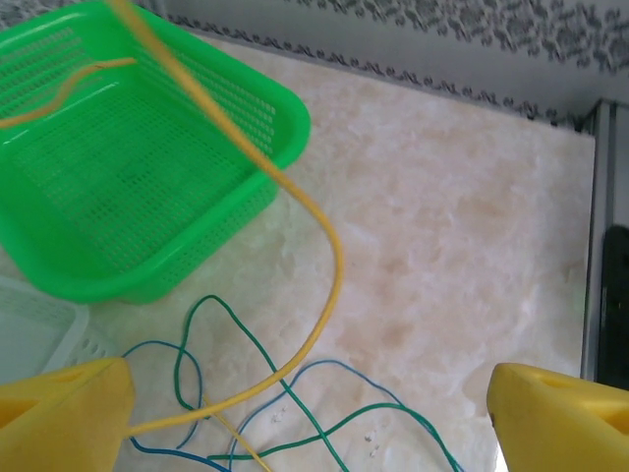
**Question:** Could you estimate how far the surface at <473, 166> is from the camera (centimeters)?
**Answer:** Looks like 44.2 cm.

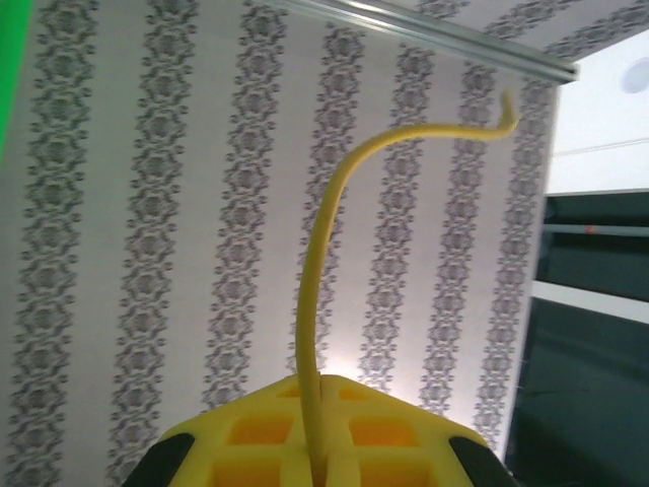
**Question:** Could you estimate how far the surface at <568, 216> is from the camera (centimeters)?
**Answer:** Looks like 216.9 cm.

